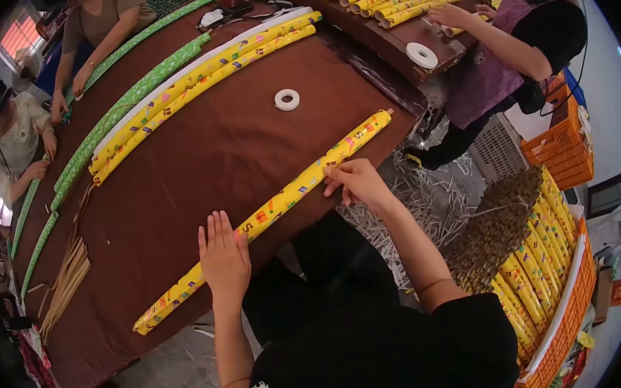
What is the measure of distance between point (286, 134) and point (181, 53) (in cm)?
40.8

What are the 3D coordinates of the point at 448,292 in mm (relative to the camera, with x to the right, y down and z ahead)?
(202, 144, 261)

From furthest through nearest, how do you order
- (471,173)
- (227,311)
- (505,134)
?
1. (471,173)
2. (505,134)
3. (227,311)

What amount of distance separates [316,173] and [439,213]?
1.12m

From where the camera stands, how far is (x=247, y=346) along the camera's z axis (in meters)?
0.34

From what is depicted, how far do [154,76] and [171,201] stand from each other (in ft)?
1.20

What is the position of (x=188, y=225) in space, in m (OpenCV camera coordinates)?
(-0.222, 0.058, 0.367)

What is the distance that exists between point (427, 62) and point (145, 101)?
0.65 metres

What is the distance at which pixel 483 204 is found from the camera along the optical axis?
76.5cm

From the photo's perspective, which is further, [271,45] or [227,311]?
[271,45]

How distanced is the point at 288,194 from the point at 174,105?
1.127ft

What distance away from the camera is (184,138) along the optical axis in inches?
16.73

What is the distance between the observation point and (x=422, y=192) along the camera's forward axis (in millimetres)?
1210

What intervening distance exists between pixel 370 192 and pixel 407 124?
0.23m

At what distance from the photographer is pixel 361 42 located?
486 millimetres

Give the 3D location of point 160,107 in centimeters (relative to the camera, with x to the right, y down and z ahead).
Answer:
(-33.8, -19.5, 40.0)

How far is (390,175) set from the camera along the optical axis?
1199 millimetres

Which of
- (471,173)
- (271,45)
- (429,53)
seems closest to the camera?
(429,53)

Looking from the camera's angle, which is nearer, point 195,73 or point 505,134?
point 195,73

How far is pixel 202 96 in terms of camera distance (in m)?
0.45

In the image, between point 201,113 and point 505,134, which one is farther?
point 505,134

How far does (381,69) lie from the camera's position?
1.588 ft

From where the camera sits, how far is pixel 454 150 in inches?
37.38
